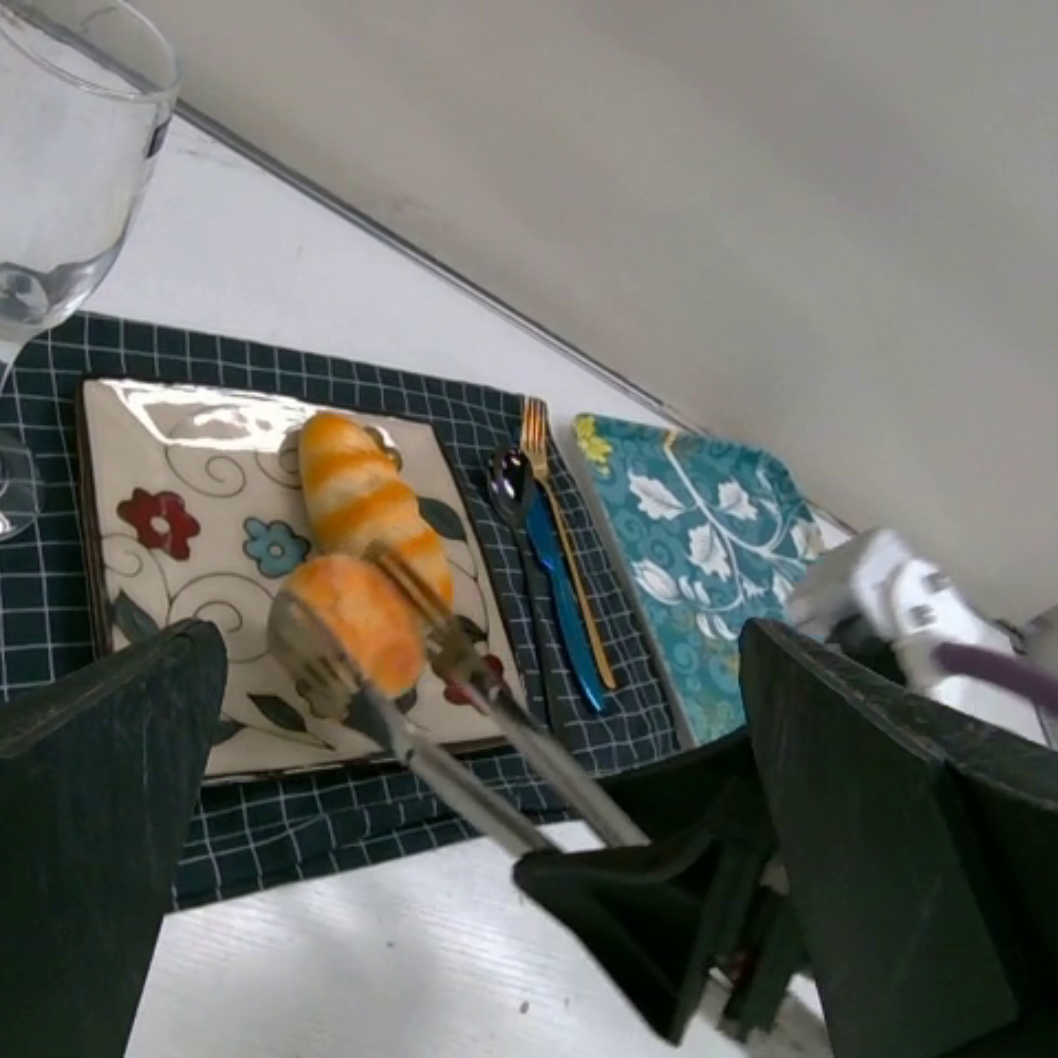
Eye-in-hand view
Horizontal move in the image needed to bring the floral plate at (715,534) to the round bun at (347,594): left.
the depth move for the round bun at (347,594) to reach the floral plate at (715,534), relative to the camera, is farther
